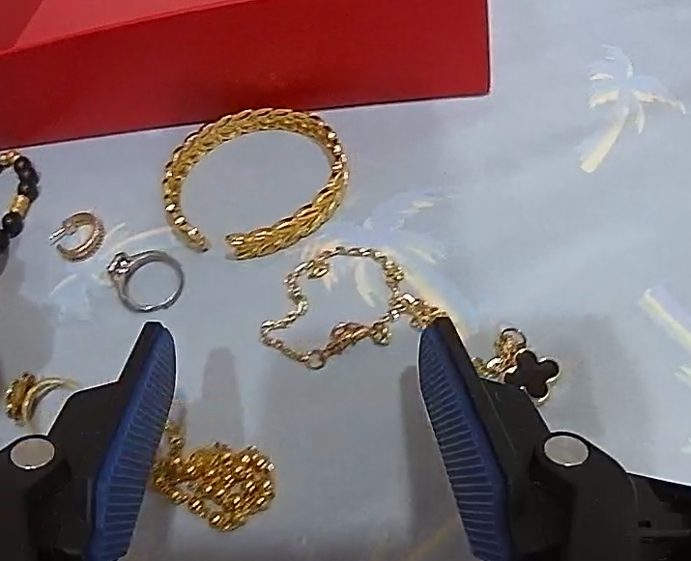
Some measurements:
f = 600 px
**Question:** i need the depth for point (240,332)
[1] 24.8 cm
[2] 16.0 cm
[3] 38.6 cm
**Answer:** [2]

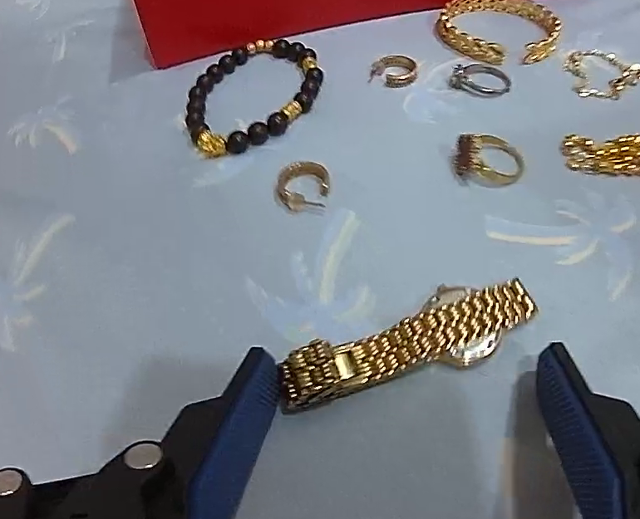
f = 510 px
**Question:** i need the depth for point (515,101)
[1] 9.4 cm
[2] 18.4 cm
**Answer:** [2]

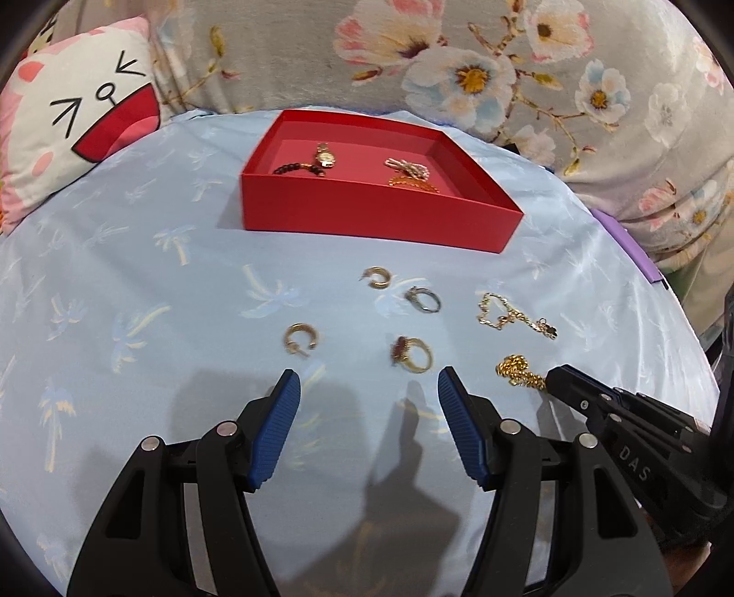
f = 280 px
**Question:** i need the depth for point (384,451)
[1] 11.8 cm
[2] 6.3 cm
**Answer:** [1]

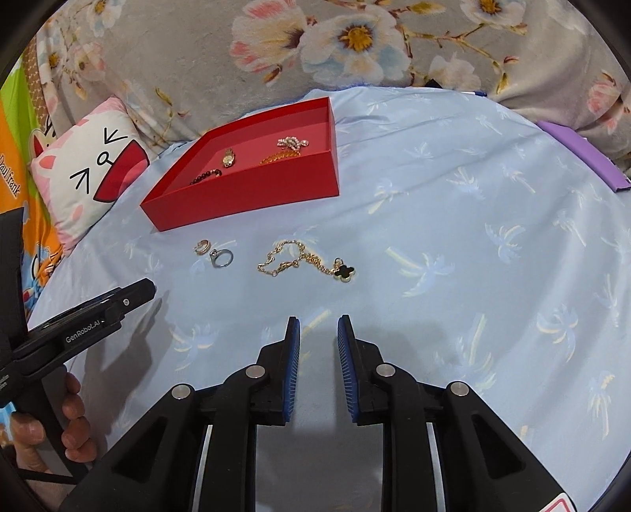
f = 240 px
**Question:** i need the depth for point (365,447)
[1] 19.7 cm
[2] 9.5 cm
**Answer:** [2]

